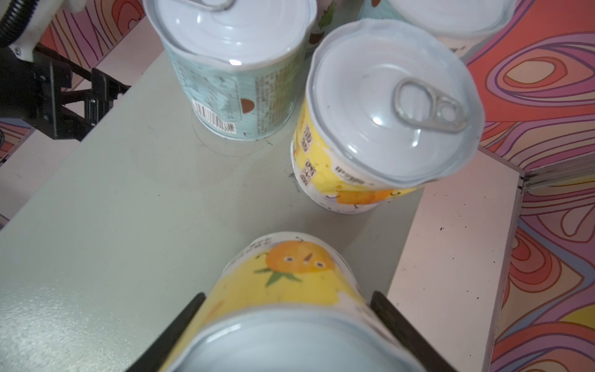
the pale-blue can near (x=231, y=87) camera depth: 94 mm
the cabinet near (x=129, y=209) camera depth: 124 mm
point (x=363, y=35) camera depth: 95 mm
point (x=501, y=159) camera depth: 590 mm
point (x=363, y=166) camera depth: 79 mm
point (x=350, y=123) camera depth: 84 mm
